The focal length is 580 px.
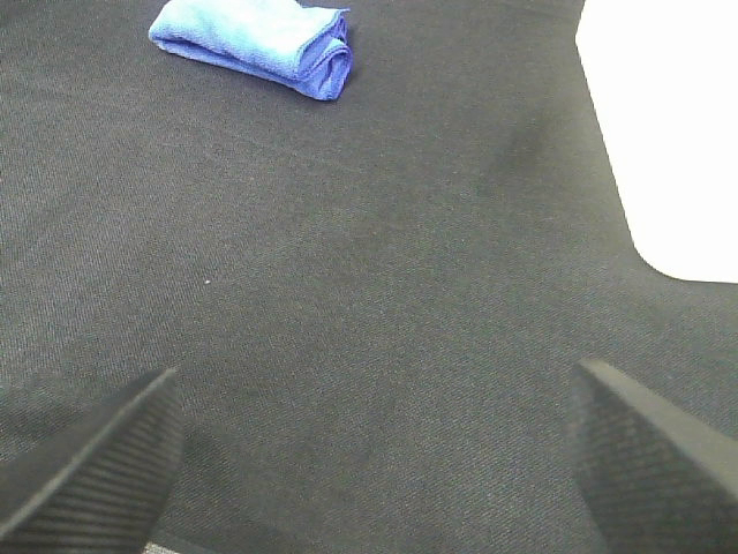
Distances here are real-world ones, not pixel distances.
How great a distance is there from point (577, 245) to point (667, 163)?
85mm

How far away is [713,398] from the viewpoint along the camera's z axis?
0.36 meters

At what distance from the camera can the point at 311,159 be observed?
465mm

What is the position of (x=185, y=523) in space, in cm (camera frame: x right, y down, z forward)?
(-9.8, 14.2, 31.0)

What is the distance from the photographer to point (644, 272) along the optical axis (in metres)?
0.41

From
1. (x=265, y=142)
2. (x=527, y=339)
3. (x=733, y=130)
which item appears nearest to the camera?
(x=733, y=130)

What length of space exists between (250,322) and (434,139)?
0.723ft

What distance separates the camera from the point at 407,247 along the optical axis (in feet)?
1.37

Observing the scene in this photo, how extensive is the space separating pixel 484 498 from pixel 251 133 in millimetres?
326

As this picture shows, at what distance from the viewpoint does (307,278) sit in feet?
1.31

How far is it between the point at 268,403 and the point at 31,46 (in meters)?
0.42

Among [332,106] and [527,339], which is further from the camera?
[332,106]

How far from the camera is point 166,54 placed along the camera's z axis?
20.79 inches

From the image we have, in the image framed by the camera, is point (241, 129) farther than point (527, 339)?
Yes

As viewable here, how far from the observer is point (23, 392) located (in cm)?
34.5

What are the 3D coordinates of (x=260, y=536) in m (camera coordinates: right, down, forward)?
(-0.058, 0.147, 0.307)

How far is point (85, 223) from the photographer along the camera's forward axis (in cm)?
41.9

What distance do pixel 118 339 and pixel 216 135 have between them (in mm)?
189

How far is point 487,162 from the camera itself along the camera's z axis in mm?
470

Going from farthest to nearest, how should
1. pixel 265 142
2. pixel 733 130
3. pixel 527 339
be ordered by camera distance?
pixel 265 142, pixel 527 339, pixel 733 130

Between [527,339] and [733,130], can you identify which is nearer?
[733,130]

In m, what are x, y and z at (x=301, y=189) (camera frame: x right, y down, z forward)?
(-0.052, -0.052, 0.446)

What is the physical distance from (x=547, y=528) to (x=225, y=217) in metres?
0.29
